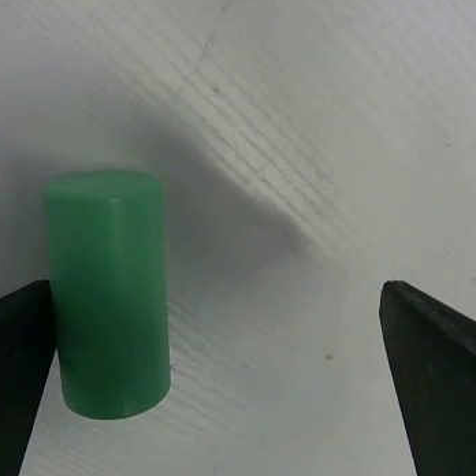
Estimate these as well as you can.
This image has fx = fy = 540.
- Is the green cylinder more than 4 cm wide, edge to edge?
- no
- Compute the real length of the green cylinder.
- 6.2 cm
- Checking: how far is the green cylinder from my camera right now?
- 12.2 cm
